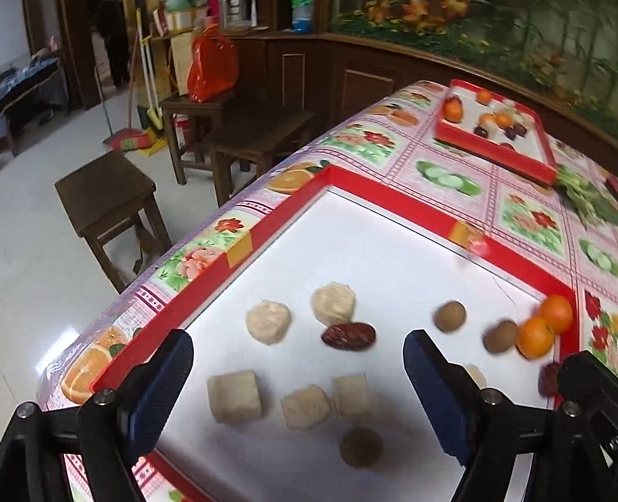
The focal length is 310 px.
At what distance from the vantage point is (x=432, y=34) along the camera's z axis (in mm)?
925

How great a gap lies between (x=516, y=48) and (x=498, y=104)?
74.2 cm

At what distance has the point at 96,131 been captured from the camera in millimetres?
1949

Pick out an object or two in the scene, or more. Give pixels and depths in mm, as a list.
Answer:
- tray (284, 209): 224 mm

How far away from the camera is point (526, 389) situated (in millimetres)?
155

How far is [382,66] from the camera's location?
106.4cm

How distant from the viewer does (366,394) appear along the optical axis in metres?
0.13

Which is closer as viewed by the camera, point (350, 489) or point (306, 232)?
point (350, 489)

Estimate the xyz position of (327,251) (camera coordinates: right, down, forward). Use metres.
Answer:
(0.014, 0.000, 0.227)

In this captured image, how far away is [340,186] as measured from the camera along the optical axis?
0.27 m

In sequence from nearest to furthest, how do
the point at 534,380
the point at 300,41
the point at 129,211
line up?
1. the point at 534,380
2. the point at 129,211
3. the point at 300,41

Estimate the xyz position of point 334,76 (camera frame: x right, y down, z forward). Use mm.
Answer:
(114, -750, 1185)

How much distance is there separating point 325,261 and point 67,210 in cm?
77.4

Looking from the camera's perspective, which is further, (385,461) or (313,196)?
(313,196)

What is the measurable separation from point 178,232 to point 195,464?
1222 mm

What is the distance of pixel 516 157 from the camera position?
1.085 ft

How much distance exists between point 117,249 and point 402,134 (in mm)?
1189

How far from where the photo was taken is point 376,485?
0.398 ft
